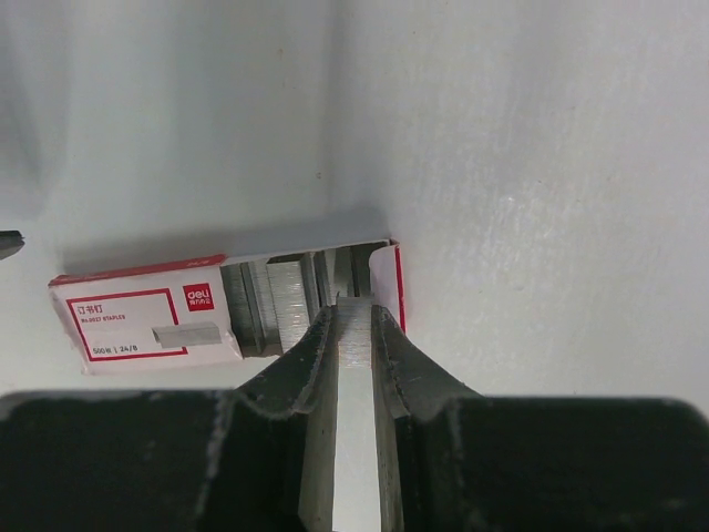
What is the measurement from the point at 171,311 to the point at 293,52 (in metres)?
0.095

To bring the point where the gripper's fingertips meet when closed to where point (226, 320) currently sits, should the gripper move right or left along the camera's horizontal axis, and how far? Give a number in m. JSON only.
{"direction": "left", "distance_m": 0.045}

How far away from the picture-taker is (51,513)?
1.14 inches

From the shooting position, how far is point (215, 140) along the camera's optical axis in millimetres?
142

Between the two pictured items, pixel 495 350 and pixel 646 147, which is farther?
pixel 495 350

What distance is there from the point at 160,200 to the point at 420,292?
97mm

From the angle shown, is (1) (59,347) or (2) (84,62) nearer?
(2) (84,62)

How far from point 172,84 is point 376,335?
0.334 feet

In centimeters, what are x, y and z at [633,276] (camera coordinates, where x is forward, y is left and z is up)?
(14.8, -9.4, -0.3)

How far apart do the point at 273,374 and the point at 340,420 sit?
3.75 inches

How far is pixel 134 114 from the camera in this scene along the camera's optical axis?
141mm

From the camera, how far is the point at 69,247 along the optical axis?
158mm

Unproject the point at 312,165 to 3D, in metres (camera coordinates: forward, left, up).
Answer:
(0.143, 0.015, 0.034)

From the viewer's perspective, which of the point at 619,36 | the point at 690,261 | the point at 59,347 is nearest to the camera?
the point at 619,36

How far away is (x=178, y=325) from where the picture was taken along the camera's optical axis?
15.2 cm

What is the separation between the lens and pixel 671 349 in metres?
0.156

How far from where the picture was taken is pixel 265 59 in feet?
0.435

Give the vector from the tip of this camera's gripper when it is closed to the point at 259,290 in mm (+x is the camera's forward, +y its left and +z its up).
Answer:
(1, 33, 9)

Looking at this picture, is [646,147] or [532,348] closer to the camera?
[646,147]

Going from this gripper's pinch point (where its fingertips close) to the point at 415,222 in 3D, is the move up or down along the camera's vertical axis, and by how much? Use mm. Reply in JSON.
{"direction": "up", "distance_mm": 33}

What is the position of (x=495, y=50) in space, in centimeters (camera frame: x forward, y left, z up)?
(12.8, -4.0, 6.5)

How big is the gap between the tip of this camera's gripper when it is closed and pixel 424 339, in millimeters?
29

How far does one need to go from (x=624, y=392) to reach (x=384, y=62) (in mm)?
148

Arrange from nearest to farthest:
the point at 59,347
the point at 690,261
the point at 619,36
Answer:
the point at 619,36, the point at 690,261, the point at 59,347

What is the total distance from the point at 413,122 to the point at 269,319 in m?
0.082

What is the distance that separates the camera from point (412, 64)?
0.428 ft

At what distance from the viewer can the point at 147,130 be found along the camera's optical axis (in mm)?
142
